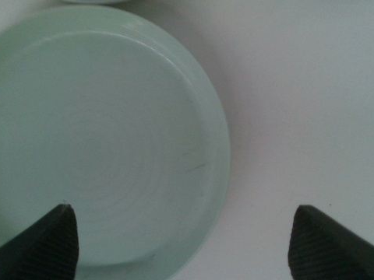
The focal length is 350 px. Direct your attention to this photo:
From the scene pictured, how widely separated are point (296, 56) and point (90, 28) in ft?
0.452

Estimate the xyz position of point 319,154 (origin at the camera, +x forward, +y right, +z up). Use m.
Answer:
(0.238, 0.086, -0.009)

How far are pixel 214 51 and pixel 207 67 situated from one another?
0.47 inches

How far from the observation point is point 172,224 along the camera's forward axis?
23.4cm

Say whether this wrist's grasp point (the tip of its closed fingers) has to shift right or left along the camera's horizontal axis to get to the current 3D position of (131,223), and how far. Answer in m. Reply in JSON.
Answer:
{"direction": "left", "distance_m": 0.036}

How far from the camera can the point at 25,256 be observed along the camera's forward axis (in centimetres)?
8.0

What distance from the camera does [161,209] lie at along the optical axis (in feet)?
0.771

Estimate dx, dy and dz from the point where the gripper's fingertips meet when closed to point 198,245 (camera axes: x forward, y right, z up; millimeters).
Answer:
(101, 8, -34)

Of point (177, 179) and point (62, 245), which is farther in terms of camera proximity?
point (177, 179)

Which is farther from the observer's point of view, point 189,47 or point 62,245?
point 189,47

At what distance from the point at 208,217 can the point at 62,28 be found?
156 millimetres

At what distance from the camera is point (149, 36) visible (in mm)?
232

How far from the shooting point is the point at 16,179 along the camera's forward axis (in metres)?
0.233

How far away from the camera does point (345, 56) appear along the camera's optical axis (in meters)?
0.237

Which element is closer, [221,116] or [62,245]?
[62,245]

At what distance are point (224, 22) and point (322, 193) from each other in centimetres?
13.0

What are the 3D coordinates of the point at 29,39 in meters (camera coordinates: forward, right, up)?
(0.230, -0.105, 0.067)

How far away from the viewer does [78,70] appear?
9.15 inches

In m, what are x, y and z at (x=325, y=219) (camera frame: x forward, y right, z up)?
(0.106, 0.040, -0.023)

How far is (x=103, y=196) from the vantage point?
23.4cm

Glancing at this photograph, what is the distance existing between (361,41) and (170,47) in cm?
12.3

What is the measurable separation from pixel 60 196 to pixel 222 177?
108 millimetres

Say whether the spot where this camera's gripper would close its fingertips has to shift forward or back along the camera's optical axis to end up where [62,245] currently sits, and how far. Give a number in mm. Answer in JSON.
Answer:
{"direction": "back", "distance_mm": 17}

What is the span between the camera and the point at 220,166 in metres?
0.227

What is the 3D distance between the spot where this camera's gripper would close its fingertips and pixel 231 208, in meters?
0.124
